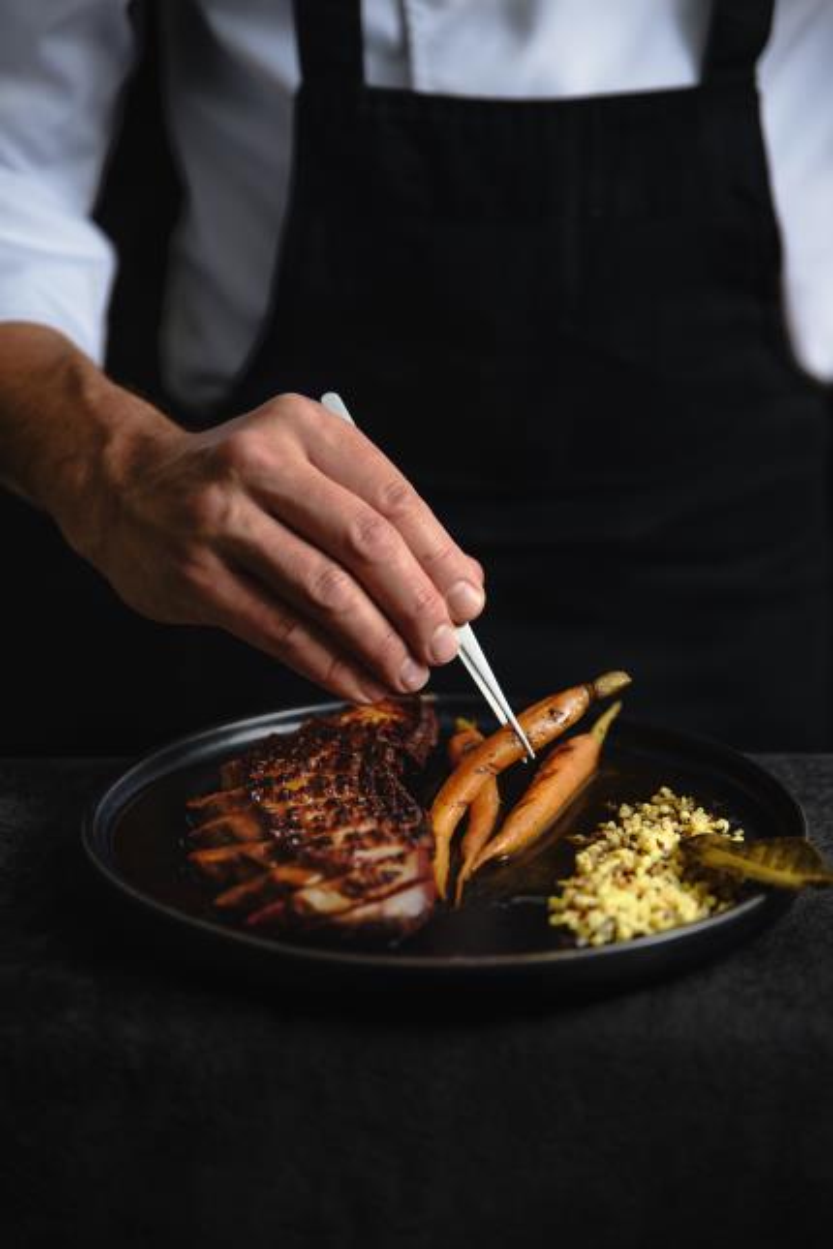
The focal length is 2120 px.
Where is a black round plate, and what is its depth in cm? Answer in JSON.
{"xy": [491, 905], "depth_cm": 75.1}
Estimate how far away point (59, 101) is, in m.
1.013
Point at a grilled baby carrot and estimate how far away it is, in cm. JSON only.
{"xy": [508, 754], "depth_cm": 86.3}
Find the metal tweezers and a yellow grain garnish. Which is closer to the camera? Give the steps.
Metal tweezers: at (465, 632), depth ≈ 83.8 cm
Yellow grain garnish: at (644, 874), depth ≈ 74.5 cm
Compare the depths: 74.5 < 83.8
Closer: yellow grain garnish
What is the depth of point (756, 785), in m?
0.834
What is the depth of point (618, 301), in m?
1.031
